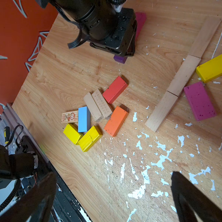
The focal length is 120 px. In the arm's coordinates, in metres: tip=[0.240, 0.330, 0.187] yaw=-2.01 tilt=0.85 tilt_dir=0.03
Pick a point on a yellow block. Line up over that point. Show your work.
Yellow block: pixel (220, 64)
Going straight down, the gripper lands at: (154, 158)
Offset right in the image: about 0.123 m
Offset up in the image: about 0.150 m
Image right, in the arm's axes = (cos(yaw), sin(yaw)) = (cos(-2.01), sin(-2.01)) = (-0.425, -0.905)
Image up, in the arm's axes = (-sin(yaw), cos(yaw)) = (0.905, -0.425)
Move = offset right * image right + offset up * image up = 0.123 * (-0.425, -0.905) + 0.150 * (0.905, -0.425) = (0.083, -0.175) m
Target = tip + move = (0.240, 0.330) + (0.083, -0.175) = (0.323, 0.155) m
Length of the move = sqrt(0.083^2 + (-0.175)^2) = 0.194 m
Already lined up (within 0.02 m)? 0.194 >= 0.02, so no
